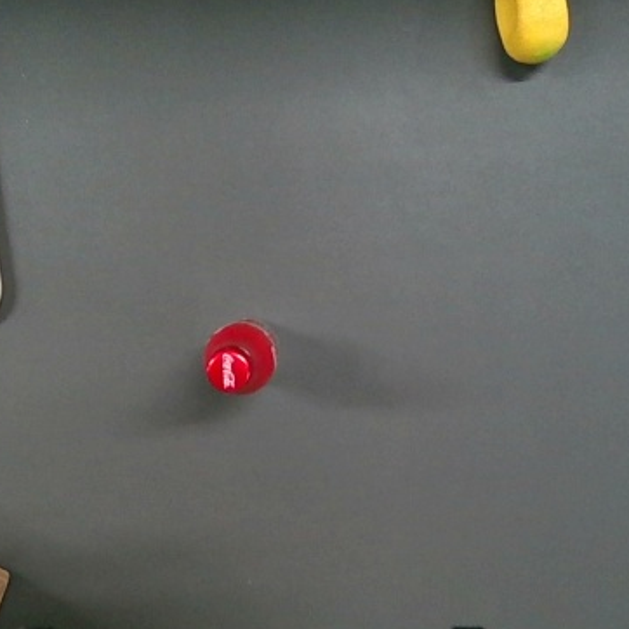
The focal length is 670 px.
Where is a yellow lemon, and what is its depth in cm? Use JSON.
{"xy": [532, 19], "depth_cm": 49.9}
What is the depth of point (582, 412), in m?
0.599
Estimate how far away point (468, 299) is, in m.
0.585
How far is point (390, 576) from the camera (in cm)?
62.4
